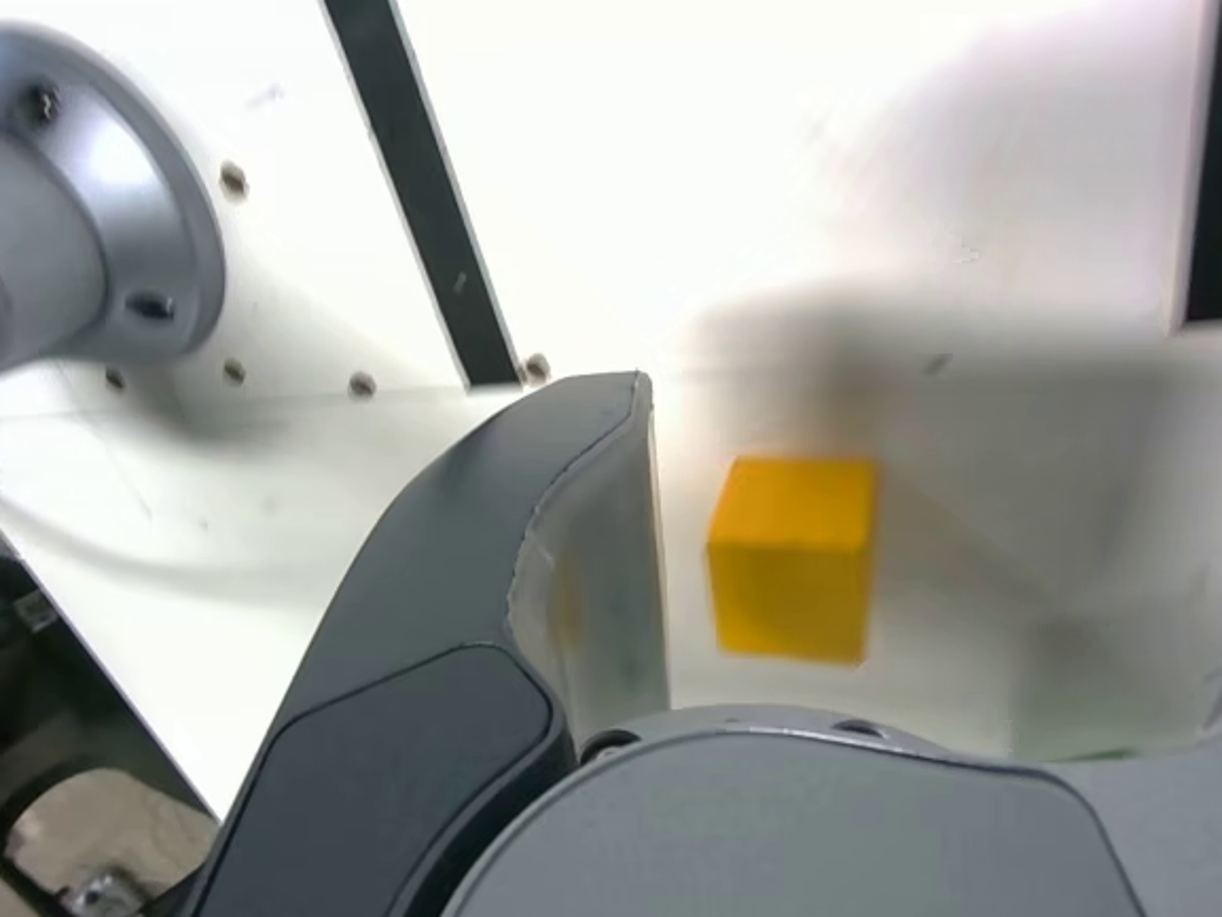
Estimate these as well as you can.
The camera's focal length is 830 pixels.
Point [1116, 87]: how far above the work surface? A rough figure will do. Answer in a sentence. Its height is 0 centimeters.
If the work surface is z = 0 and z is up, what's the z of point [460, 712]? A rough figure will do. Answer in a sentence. Its height is 16 centimeters.
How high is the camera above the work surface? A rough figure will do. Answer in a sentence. It's 20 centimeters up.
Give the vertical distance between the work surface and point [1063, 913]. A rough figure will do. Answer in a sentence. Its height is 17 centimeters.
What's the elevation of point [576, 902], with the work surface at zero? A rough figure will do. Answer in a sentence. It's 17 centimeters up.
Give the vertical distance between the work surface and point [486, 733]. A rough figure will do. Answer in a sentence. Its height is 16 centimeters.
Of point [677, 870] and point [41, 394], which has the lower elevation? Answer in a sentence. Point [41, 394] is lower.
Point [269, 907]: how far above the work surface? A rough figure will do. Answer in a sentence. Its height is 18 centimeters.
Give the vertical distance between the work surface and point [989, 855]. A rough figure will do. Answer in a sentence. It's 16 centimeters up.
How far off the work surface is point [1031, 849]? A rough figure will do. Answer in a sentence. Its height is 16 centimeters.
